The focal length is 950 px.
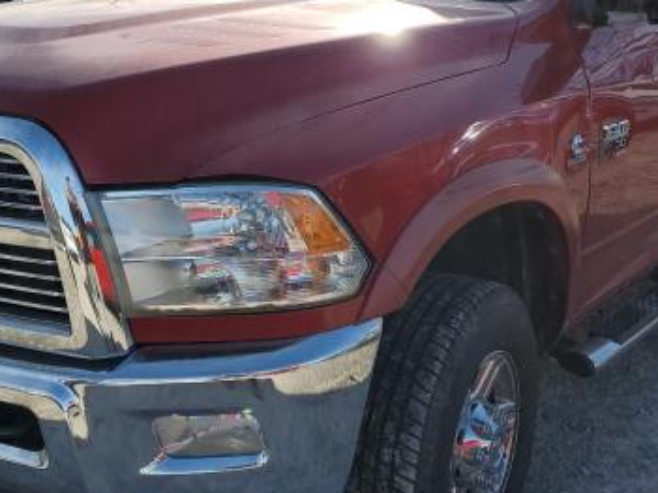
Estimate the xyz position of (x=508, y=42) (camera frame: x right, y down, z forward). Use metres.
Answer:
(0.46, -0.52, 2.44)

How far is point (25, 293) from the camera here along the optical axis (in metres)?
1.88

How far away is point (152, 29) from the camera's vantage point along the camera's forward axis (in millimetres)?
2234

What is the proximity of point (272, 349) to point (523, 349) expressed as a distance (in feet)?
2.97

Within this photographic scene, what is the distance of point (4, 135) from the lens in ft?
5.74

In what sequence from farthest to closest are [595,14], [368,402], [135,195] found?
[595,14]
[368,402]
[135,195]

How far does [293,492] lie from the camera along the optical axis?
1.88 metres

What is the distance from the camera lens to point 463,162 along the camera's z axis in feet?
7.06

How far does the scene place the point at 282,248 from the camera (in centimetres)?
181

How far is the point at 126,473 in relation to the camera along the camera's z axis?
1807 millimetres

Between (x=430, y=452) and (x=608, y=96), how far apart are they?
4.11 ft

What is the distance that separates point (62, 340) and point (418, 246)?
0.74m

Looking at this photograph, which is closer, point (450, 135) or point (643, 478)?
point (450, 135)

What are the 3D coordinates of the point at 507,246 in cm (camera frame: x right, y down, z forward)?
(50, 0, 270)

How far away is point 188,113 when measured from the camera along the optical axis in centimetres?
180

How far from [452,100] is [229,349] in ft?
2.63

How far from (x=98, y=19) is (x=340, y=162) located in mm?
879

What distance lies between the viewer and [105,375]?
176cm

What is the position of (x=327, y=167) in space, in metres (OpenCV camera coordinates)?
(0.00, -0.15, 1.84)

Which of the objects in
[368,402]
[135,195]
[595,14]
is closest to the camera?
[135,195]

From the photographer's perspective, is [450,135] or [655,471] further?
[655,471]

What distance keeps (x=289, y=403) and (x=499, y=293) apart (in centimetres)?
74

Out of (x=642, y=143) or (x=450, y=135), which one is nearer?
(x=450, y=135)
